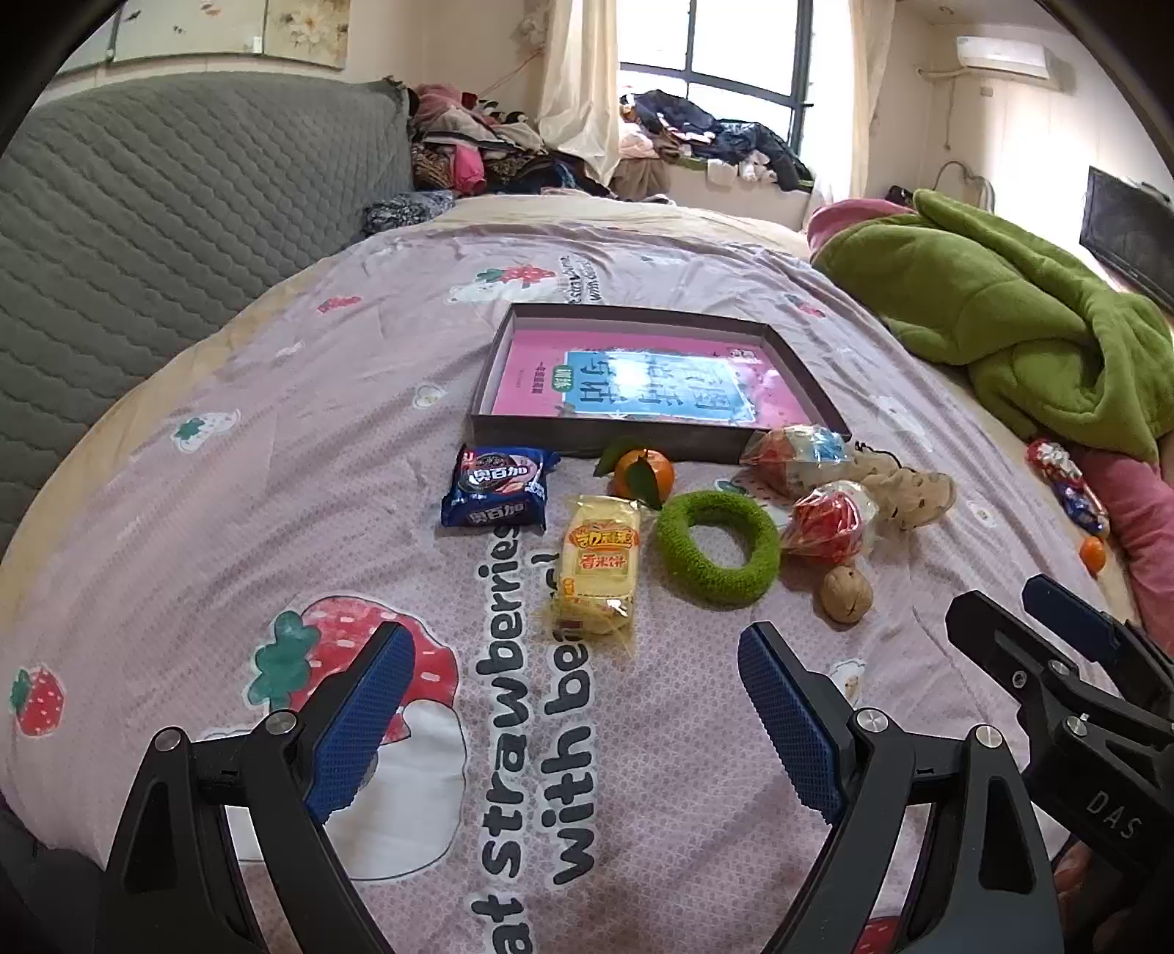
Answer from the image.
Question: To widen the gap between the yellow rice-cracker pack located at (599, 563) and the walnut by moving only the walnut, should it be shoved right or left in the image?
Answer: Right

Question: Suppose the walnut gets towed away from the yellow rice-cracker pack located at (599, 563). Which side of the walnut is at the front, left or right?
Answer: Right

